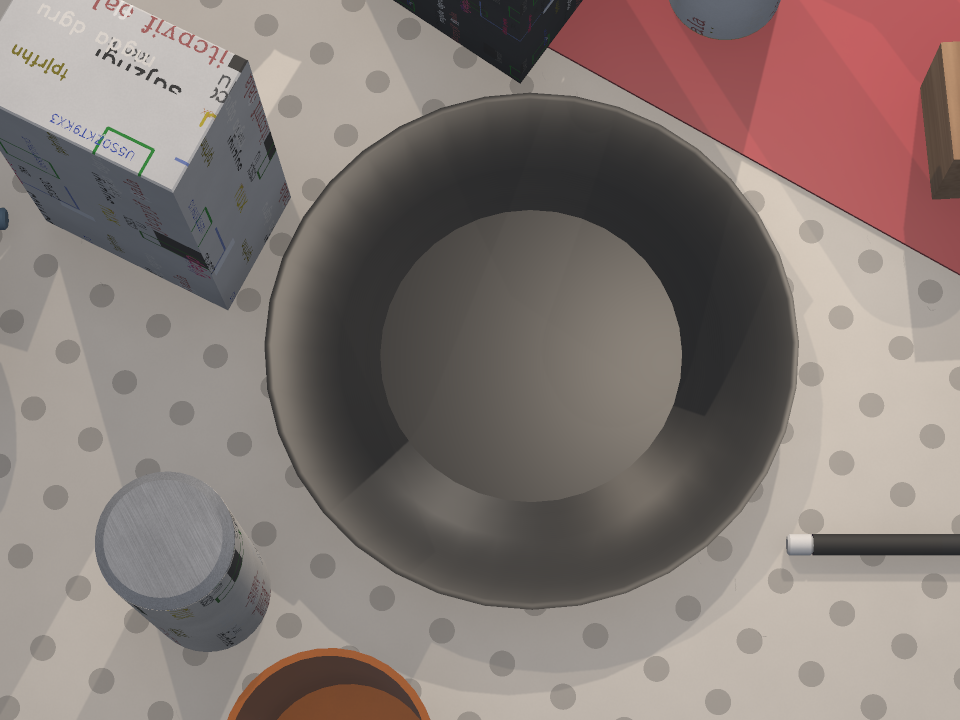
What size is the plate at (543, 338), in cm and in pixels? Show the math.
True size ≈ 23.1 cm
Edges: (346, 536), (716, 166)
Size in the image = √((716 - 346)² + (536 - 166)²) = 523 px
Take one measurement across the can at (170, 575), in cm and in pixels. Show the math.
True size ≈ 5.0 cm
Edges: (137, 609), (232, 514)
Size in the image = √((232 - 137)² + (609 - 514)²) = 134 px
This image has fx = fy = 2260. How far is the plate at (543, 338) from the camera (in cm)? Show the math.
Depth = focal length × true size / size in the image = 2260 × 23.1 / 523 = 99.8 cm
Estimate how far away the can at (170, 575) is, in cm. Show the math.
Depth = focal length × true size / size in the image = 2260 × 5.0 / 134 = 84.3 cm
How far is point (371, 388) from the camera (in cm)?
99.6
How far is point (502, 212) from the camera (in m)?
1.02
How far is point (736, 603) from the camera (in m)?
0.97
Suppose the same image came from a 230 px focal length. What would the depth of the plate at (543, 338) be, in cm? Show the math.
Depth = focal length × true size / size in the image = 230 × 23.1 / 523 = 10.2 cm
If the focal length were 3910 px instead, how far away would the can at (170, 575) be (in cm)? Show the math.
Depth = focal length × true size / size in the image = 3910 × 5.0 / 134 = 145.9 cm
